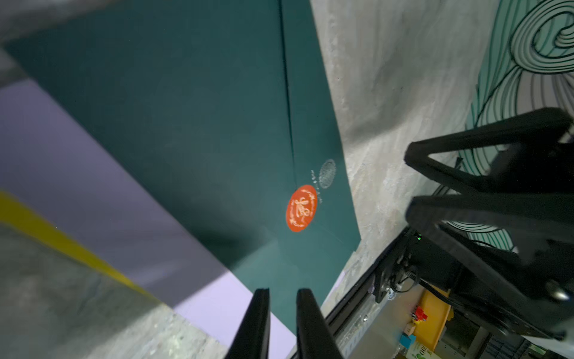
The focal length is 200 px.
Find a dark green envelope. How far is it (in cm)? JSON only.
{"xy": [194, 84], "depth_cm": 7.9}
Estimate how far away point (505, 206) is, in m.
0.098
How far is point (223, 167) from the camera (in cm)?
9.6
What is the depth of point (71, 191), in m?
0.065
